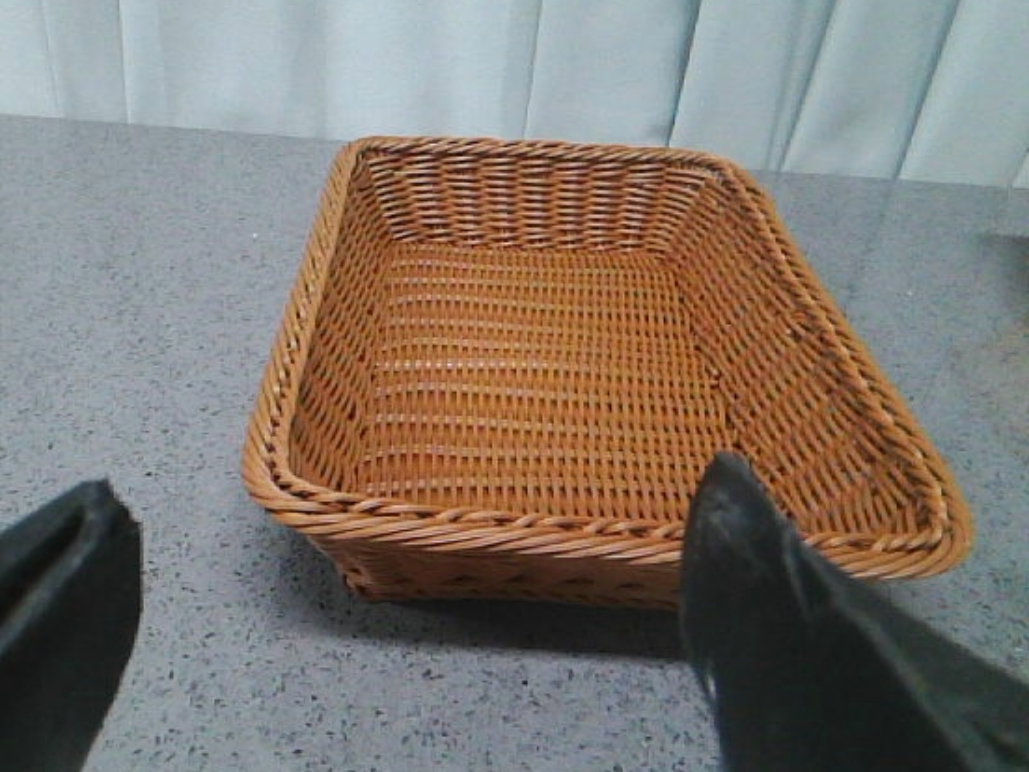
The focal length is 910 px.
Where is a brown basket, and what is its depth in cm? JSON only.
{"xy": [530, 332], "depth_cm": 48.2}
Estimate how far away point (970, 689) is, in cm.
7.0
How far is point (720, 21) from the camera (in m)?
0.665
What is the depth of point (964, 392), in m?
0.485
